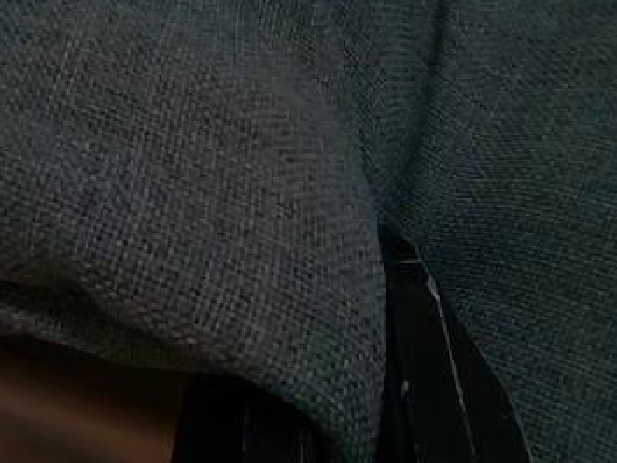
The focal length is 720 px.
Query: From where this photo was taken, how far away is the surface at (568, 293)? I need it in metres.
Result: 0.09 m.
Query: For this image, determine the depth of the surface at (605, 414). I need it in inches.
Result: 3 in.
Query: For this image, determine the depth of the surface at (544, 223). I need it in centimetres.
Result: 10 cm.
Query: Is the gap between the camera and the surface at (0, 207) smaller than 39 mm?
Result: No.
